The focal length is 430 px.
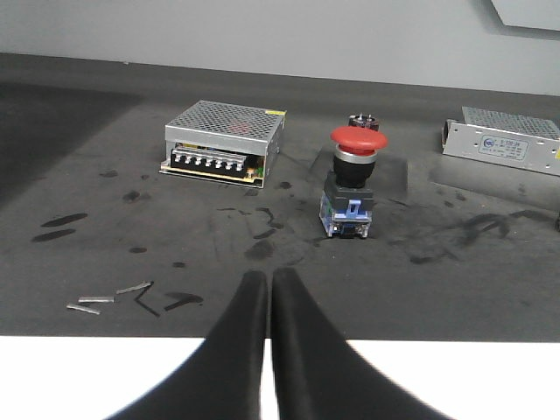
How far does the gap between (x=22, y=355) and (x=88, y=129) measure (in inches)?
13.71

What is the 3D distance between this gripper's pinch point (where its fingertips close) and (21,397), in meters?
0.11

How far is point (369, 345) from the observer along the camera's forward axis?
19.0cm

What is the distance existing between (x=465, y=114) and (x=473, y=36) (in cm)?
43.4

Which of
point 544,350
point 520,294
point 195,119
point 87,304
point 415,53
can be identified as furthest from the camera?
point 415,53

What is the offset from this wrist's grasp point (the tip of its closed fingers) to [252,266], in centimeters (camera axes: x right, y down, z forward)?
(-1.1, 1.8, 15.8)

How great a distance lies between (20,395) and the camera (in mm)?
162

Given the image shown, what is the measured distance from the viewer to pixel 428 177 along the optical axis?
1.469 feet

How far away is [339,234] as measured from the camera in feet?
1.06

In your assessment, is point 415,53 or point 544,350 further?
point 415,53

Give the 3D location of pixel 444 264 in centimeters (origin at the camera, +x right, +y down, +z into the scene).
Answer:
(12.1, 5.0, 30.1)

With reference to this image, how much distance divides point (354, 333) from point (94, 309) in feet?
0.46

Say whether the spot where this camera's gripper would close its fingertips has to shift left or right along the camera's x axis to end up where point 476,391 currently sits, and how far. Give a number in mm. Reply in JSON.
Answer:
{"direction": "right", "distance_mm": 83}

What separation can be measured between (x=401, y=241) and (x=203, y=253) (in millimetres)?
147

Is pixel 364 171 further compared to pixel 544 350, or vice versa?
pixel 364 171

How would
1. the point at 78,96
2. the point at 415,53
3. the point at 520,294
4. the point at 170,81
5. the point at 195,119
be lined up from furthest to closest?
1. the point at 415,53
2. the point at 170,81
3. the point at 78,96
4. the point at 195,119
5. the point at 520,294

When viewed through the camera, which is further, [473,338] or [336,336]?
[473,338]

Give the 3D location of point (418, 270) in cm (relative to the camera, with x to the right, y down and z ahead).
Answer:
(10.0, 5.3, 29.2)

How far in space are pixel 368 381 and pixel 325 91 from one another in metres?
0.74

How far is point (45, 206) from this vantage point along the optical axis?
327mm

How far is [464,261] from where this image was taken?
1.007 feet

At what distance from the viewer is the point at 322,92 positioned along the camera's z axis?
768 mm

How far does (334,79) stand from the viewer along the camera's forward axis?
89.1 centimetres

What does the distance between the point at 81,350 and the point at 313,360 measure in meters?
0.14

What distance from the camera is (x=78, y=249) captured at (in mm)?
279

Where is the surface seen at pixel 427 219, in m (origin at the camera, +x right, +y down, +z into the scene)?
(0.131, 0.023, 0.361)

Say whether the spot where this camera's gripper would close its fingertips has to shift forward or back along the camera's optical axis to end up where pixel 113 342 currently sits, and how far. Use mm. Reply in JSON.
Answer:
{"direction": "forward", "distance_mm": 64}
